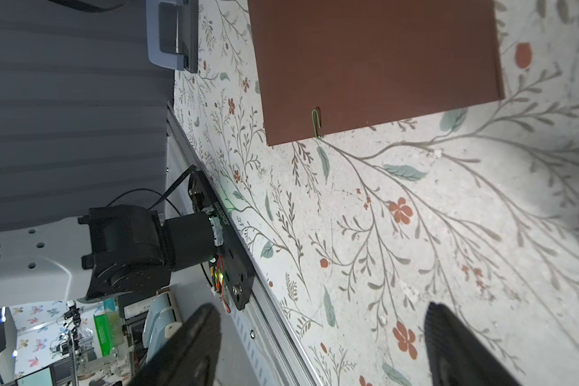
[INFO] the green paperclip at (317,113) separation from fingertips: 149 mm.
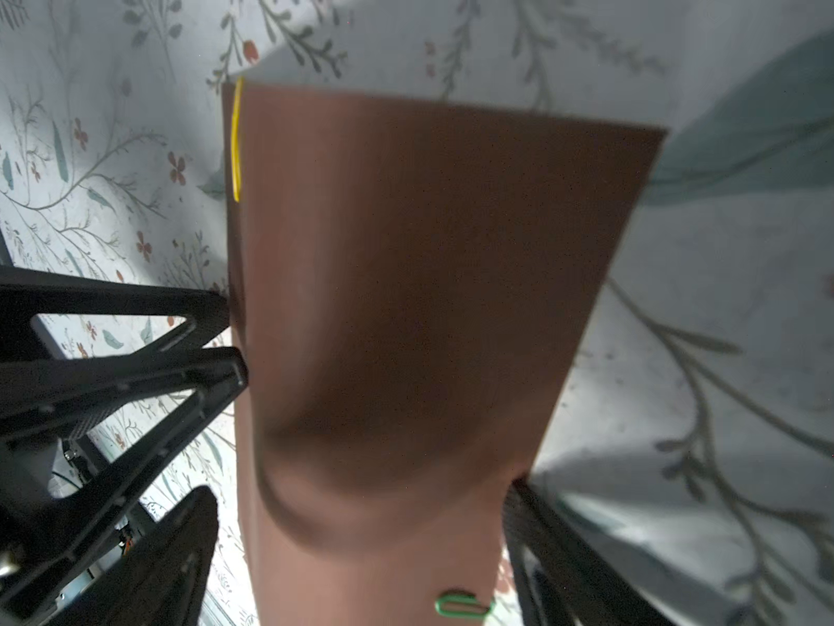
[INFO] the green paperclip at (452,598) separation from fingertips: 49 mm.
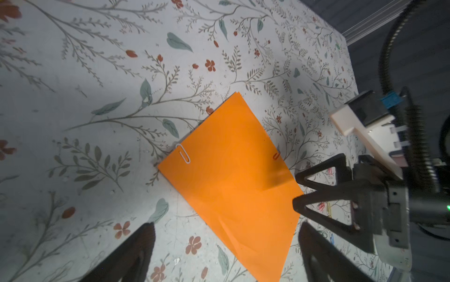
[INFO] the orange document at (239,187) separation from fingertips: 112 mm.
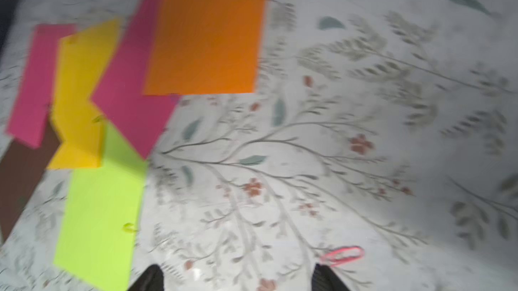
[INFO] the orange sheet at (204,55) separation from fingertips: 223 mm.
